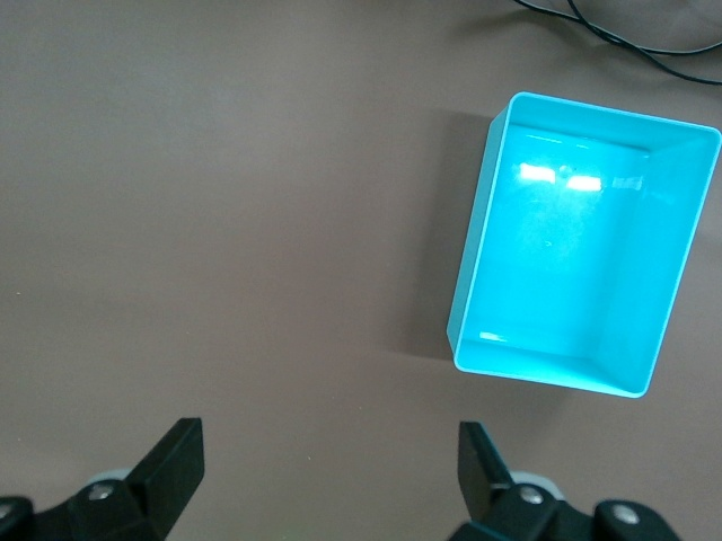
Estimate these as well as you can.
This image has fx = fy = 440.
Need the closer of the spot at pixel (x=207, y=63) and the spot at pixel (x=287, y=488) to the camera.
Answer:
Pretty sure it's the spot at pixel (x=207, y=63).
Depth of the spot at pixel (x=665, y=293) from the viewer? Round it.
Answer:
Estimated at 0.52 m.
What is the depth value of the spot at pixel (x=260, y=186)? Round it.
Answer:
Estimated at 0.58 m.
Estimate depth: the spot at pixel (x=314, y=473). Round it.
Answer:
Depth: 0.65 m.
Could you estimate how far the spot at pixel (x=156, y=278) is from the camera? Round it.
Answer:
Estimated at 0.60 m.
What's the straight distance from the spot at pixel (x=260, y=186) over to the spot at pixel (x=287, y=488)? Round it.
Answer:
Roughly 0.45 m.
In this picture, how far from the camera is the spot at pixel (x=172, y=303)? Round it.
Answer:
0.60 m or so.
